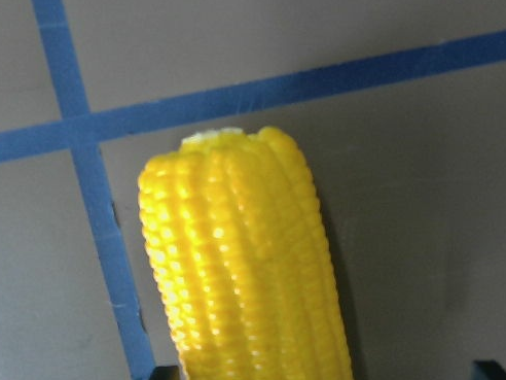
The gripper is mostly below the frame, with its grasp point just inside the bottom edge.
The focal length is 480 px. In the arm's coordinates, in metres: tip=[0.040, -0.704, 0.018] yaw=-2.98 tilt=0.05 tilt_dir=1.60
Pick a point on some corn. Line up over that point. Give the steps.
Corn: pixel (235, 233)
Going straight down, the gripper lands at: (321, 374)
Error right in the picture ≈ -0.024 m
Error up in the picture ≈ 0.056 m
Picture right, in the arm's axes = (cos(yaw), sin(yaw)) = (cos(-2.98), sin(-2.98)) = (-0.987, -0.161)
Picture up, in the arm's axes = (-sin(yaw), cos(yaw)) = (0.161, -0.987)
Move = error right × picture right + error up × picture up = -0.024 × (-0.987, -0.161) + 0.056 × (0.161, -0.987) = (0.033, -0.051) m
Target = tip + move = (0.040, -0.704) + (0.033, -0.051) = (0.073, -0.755) m
Length of the move = √(0.033² + (-0.051)²) = 0.061 m
Lined up before moving (within 0.02 m)? 0.061 ≥ 0.02, so no
